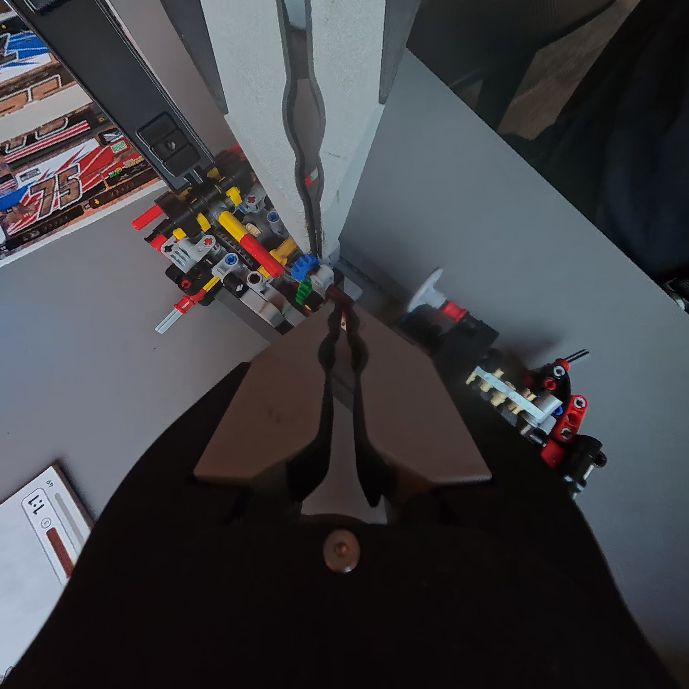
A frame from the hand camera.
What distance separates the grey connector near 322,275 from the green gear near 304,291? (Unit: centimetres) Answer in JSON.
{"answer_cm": 1.2}
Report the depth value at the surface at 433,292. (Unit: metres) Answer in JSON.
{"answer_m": 0.132}
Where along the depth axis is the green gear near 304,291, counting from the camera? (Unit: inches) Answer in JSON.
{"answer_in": 5.8}
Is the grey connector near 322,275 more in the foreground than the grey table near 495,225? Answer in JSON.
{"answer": true}
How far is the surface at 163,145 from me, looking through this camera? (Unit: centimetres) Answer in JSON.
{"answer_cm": 12.5}
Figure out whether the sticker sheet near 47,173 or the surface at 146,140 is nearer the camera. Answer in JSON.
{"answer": "surface at 146,140"}
